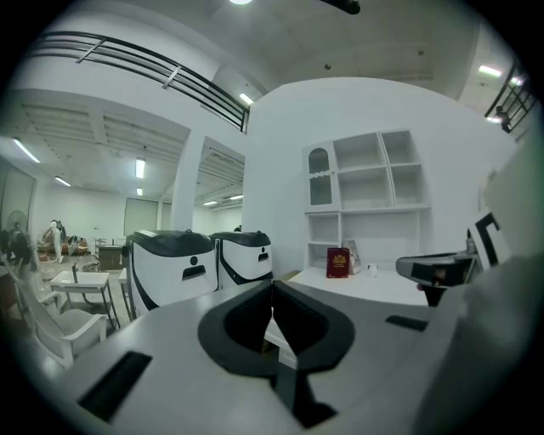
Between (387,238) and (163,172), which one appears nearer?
(387,238)

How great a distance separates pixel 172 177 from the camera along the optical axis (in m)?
3.121

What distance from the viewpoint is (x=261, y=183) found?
1.827 metres

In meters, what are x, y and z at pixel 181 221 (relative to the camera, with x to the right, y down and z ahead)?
(-1.011, 0.049, 1.280)

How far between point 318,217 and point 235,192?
368.3 centimetres

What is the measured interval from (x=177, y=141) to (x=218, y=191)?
282.9cm

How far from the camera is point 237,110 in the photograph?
85.57 inches

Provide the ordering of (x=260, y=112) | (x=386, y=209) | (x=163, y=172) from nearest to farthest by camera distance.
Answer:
(x=386, y=209), (x=260, y=112), (x=163, y=172)

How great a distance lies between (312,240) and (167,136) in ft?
8.935

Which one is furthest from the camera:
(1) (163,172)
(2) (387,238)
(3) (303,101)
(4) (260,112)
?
(1) (163,172)

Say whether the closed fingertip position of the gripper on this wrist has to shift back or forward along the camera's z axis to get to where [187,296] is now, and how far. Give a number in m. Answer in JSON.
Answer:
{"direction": "forward", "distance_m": 0.496}

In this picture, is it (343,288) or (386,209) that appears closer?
(343,288)

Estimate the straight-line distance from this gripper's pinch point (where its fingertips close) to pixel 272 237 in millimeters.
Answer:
1534

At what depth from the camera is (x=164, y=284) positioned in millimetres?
525

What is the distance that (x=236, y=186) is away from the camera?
13.396 ft

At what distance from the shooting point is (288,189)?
1.537m

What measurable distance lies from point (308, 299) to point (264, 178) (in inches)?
71.77

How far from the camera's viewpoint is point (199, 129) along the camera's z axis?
1.418 metres

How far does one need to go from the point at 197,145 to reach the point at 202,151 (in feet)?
2.267

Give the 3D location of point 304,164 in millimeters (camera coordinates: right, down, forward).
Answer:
(317, -497, 1139)

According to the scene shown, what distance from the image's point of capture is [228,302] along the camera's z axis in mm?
70

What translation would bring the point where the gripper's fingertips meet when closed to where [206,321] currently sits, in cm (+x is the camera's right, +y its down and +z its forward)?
(-4.1, -0.1, -6.0)

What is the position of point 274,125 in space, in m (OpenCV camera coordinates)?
(0.062, -1.442, 1.764)

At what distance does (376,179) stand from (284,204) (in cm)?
102.1

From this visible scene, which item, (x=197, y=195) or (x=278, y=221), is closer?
(x=278, y=221)

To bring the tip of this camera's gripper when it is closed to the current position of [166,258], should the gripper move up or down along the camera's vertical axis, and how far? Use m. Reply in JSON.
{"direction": "down", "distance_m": 0.168}

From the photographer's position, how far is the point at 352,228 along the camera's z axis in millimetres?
1072
